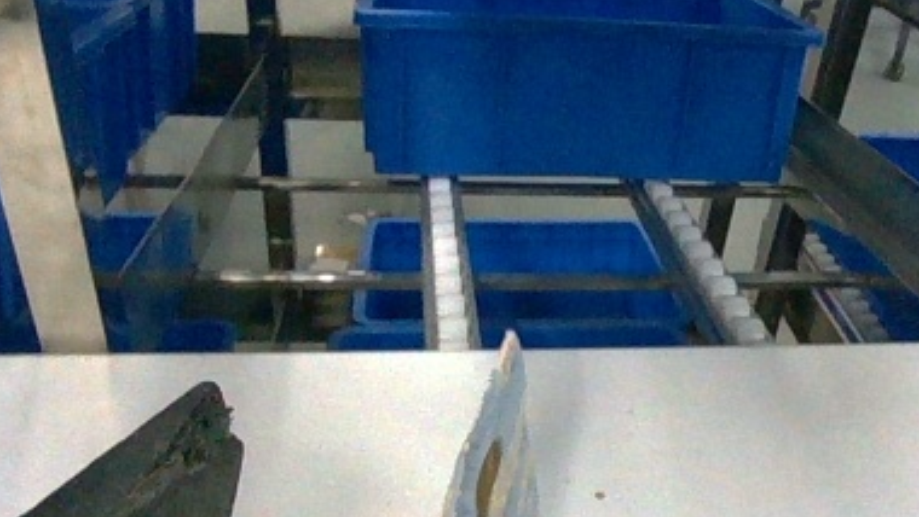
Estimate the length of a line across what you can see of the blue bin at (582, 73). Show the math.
Physical span ≈ 45.2 cm
Opposite edges: (363, 69), (798, 77)
Apparent span = sqrt((798 - 363)^2 + (77 - 69)^2) = 435 px
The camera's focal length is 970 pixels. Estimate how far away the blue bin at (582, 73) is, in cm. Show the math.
Depth = focal length * physical span / apparent span = 970 * 45.2 / 435 = 100.8 cm
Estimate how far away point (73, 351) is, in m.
0.557
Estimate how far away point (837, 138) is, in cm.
107.3
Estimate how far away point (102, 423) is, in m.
0.514
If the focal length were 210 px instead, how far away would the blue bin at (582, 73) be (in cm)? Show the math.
Depth = focal length * physical span / apparent span = 210 * 45.2 / 435 = 21.8 cm
